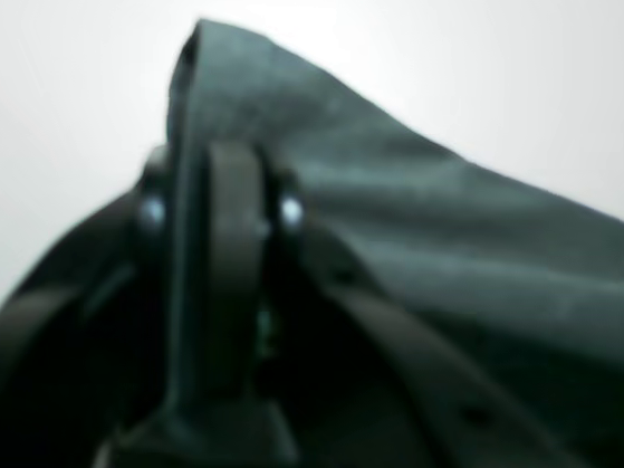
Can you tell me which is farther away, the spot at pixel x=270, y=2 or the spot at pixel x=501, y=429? spot at pixel x=270, y=2
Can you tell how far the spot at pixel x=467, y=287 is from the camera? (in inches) 7.5
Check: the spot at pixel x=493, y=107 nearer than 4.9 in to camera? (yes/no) no
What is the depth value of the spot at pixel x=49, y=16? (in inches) 8.0
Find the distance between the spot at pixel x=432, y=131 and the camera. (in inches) 8.2
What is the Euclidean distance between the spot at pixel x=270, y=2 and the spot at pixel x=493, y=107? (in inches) 3.3
